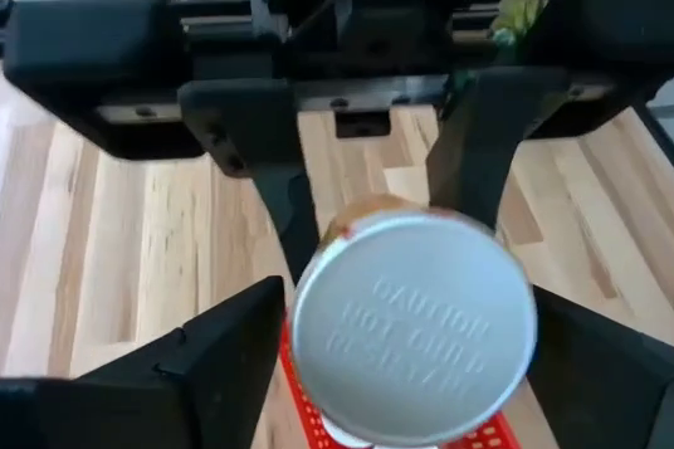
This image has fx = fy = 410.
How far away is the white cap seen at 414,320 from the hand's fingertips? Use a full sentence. The white cap seen at 414,320 sits 1.4 in from the gripper's fingertips.
